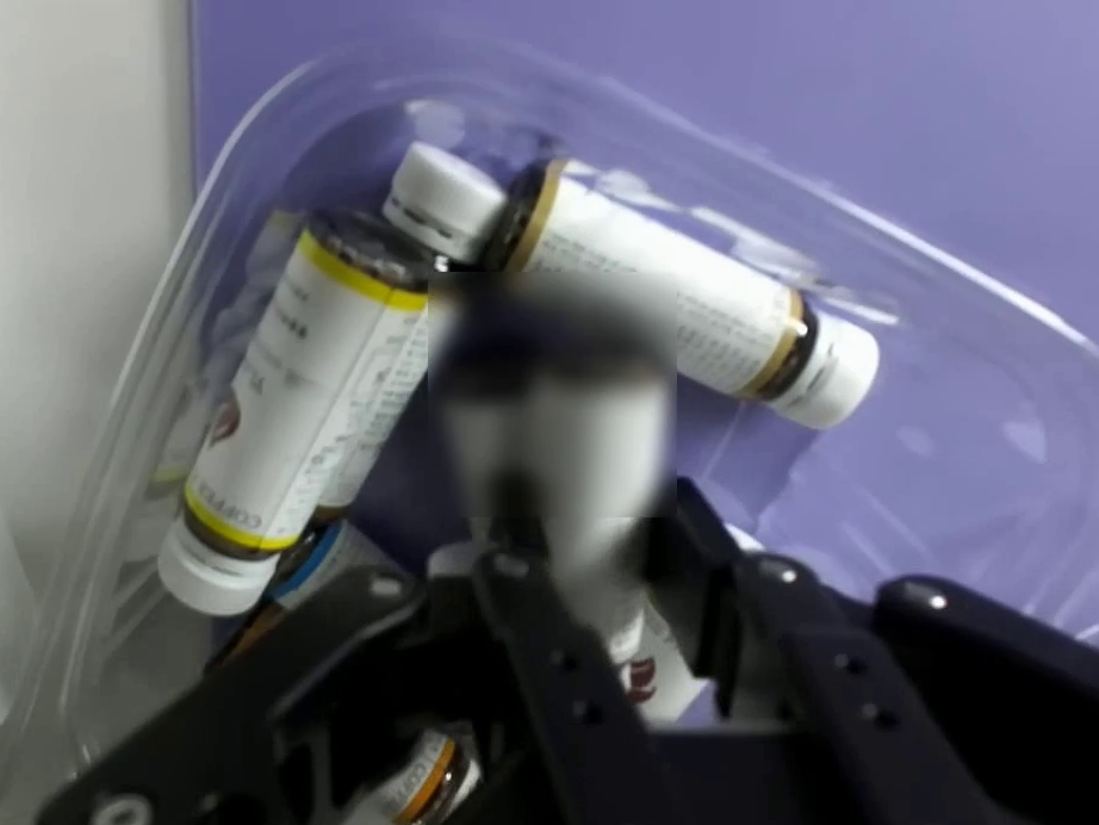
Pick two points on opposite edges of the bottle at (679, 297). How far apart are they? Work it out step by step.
Actual size ≈ 7.9 cm
Endpoints: (510, 203), (862, 399)
Size in the image = √((862 − 510)² + (399 − 203)²) = 403 px
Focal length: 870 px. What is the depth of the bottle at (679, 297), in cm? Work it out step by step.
Depth = focal length × actual size ÷ size in the image = 870 × 7.9 ÷ 403 = 17.1 cm
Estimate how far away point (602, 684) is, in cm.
9.4
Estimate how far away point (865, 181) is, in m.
0.174
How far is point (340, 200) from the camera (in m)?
0.179
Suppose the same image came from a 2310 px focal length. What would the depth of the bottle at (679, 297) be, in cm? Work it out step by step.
Depth = focal length × actual size ÷ size in the image = 2310 × 7.9 ÷ 403 = 45.3 cm
